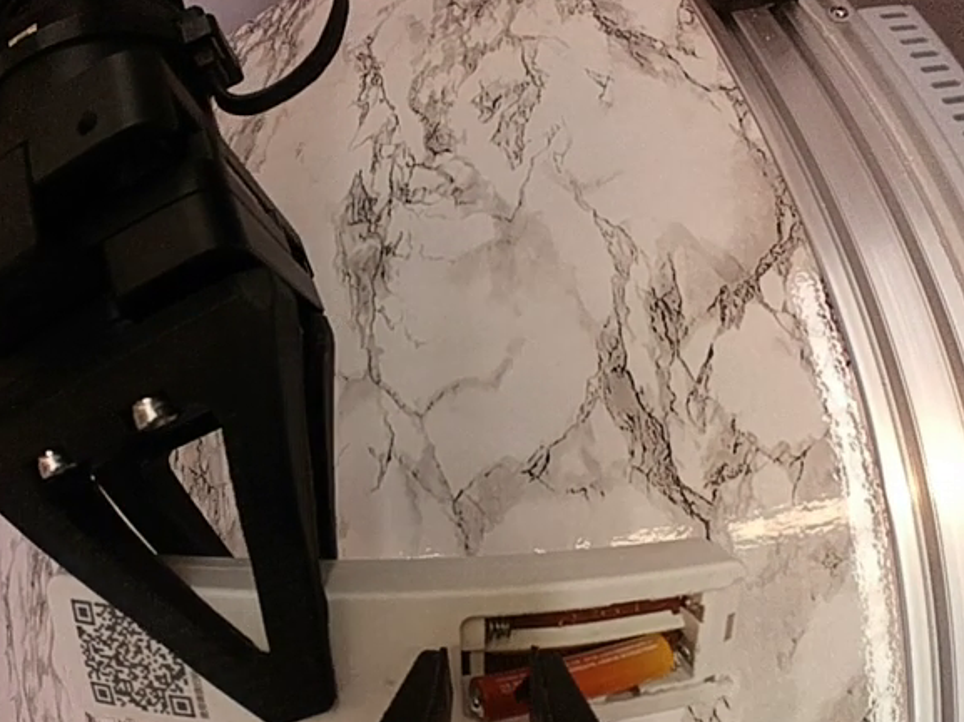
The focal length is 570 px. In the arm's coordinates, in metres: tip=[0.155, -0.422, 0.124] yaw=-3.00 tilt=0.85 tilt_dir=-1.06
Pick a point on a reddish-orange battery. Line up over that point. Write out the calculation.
Reddish-orange battery: pixel (624, 666)
Going straight down, the gripper lands at: (500, 669)
Error right in the image ≈ 0.021 m
Error up in the image ≈ -0.001 m
Image right, in the arm's axes = (cos(yaw), sin(yaw)) = (cos(-3.00), sin(-3.00)) = (-0.990, -0.141)
Image up, in the arm's axes = (-sin(yaw), cos(yaw)) = (0.141, -0.990)
Move = error right × image right + error up × image up = 0.021 × (-0.990, -0.141) + (-0.001) × (0.141, -0.990) = (-0.021, -0.002) m
New position = tip + move = (0.155, -0.422) + (-0.021, -0.002) = (0.134, -0.424) m
Length of the move = √((-0.021)² + (-0.002)²) = 0.021 m
Already lined up (within 0.02 m)? 0.021 ≥ 0.02, so no
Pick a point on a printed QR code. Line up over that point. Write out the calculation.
Printed QR code: pixel (132, 671)
Going straight down, the gripper lands at: (500, 669)
Error right in the image ≈ -0.065 m
Error up in the image ≈ -0.006 m
Image right, in the arm's axes = (cos(yaw), sin(yaw)) = (cos(-3.00), sin(-3.00)) = (-0.990, -0.141)
Image up, in the arm's axes = (-sin(yaw), cos(yaw)) = (0.141, -0.990)
Move = error right × image right + error up × image up = -0.065 × (-0.990, -0.141) + (-0.006) × (0.141, -0.990) = (0.064, 0.015) m
New position = tip + move = (0.155, -0.422) + (0.064, 0.015) = (0.219, -0.407) m
Length of the move = √(0.064² + 0.015²) = 0.066 m
Already lined up (within 0.02 m)? 0.066 ≥ 0.02, so no
